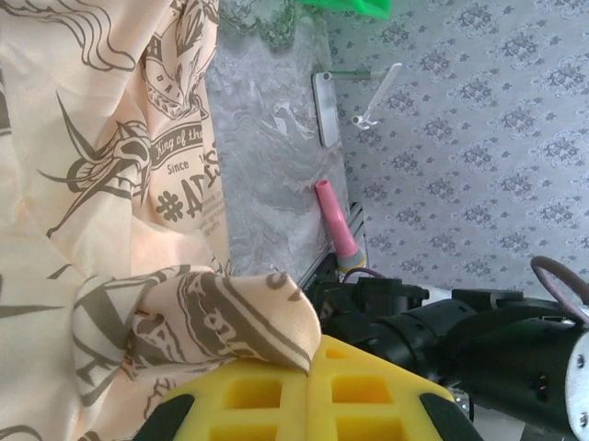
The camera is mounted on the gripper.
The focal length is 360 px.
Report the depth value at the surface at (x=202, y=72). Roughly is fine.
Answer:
~28 centimeters
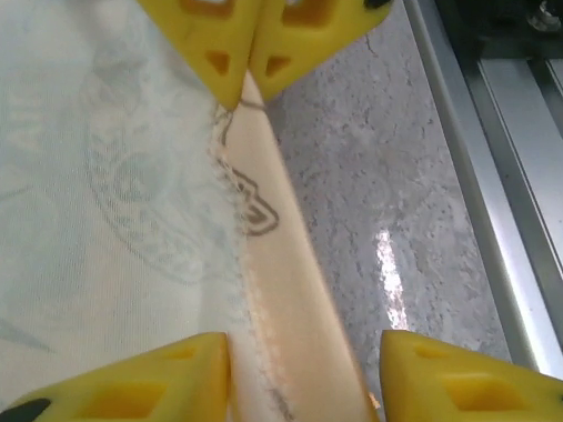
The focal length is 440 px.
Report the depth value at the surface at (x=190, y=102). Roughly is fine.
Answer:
~15 centimeters
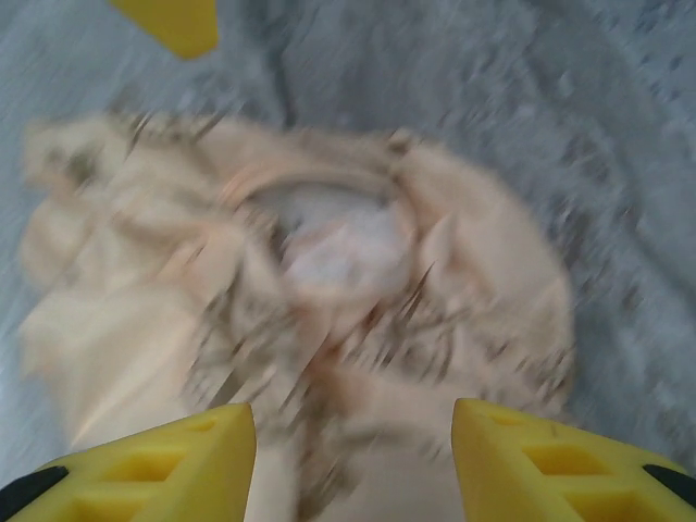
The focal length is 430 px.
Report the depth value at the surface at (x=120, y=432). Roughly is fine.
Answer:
~17 centimeters
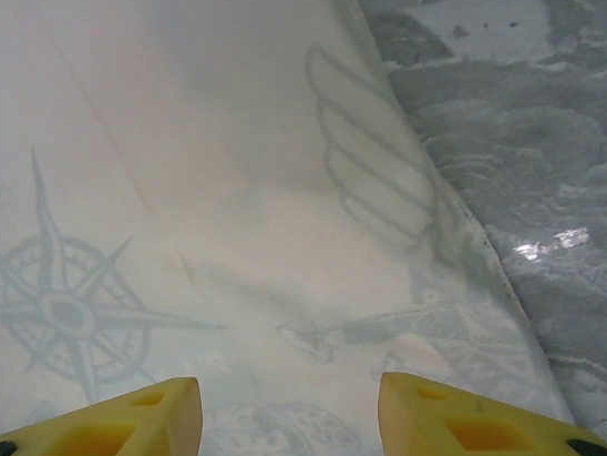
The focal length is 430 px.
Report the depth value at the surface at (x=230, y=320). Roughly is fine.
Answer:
~16 centimeters
